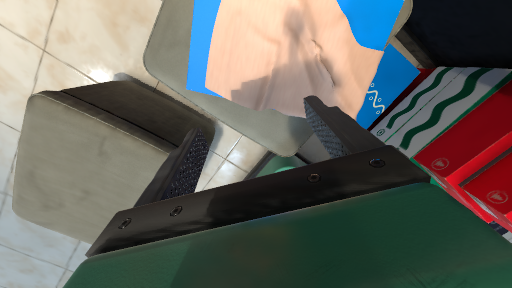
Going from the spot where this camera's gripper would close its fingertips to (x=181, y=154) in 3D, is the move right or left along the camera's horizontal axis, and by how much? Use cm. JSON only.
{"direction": "left", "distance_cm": 5.1}

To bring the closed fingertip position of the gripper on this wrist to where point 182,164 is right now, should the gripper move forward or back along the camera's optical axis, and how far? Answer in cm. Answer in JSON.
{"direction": "back", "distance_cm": 5.1}

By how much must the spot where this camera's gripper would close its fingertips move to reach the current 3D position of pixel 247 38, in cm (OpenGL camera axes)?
(-1.1, 13.8, -11.4)

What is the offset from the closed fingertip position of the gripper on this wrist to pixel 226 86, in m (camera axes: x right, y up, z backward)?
(-0.046, 0.075, -0.140)

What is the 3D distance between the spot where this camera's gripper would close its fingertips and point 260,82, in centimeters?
16.0

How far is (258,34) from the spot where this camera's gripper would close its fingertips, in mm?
180

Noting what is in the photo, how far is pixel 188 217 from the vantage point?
6.9 cm

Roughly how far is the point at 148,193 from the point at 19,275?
1979 millimetres

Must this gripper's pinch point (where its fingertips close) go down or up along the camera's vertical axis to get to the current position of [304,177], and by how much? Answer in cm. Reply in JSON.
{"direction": "down", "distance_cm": 2.9}

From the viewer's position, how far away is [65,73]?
79.0 cm

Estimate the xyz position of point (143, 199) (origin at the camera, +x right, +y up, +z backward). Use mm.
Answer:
(-59, -29, -105)

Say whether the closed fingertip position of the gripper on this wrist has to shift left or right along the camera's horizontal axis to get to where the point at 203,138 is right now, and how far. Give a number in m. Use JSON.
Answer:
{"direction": "left", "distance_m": 0.046}

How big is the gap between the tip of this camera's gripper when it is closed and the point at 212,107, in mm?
298

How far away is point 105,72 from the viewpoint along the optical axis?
0.79m

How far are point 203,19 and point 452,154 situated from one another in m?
0.62

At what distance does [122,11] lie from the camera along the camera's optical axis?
0.71m

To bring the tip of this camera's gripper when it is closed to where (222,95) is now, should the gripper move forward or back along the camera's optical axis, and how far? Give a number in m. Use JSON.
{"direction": "forward", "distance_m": 0.146}

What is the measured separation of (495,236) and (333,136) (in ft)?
0.26

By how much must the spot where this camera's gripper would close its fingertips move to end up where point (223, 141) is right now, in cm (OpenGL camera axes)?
(-14.4, -0.7, -72.2)

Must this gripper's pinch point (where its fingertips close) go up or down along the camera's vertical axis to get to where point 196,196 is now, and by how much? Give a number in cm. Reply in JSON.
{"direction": "down", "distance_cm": 3.8}
